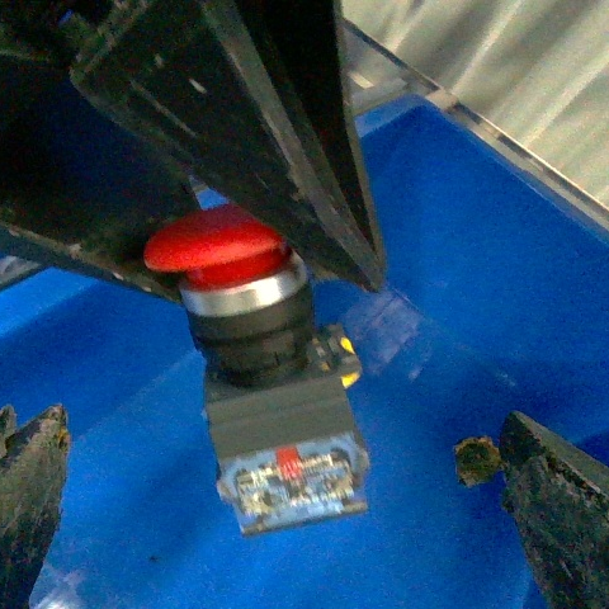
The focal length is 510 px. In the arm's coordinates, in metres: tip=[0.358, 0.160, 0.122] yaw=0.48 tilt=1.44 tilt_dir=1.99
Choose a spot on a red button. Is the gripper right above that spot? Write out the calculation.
Red button: at (216, 249)
Where the gripper would land: (234, 479)
Offset right in the picture: about -0.025 m
Offset up in the picture: about 0.017 m
Picture right, in the arm's axes = (cos(yaw), sin(yaw)) = (cos(0.48), sin(0.48)) = (0.887, 0.462)
Picture up, in the arm's axes = (-sin(yaw), cos(yaw)) = (-0.462, 0.887)
Move = offset right * picture right + offset up * picture up = -0.025 * (0.887, 0.462) + 0.017 * (-0.462, 0.887) = (-0.030, 0.004) m
Target = tip + move = (0.358, 0.160) + (-0.030, 0.004) = (0.328, 0.164) m
Distance to move = sqrt((-0.030)^2 + 0.004^2) = 0.030 m
Lined up (within 0.02 m)? 0.030 >= 0.02, so no
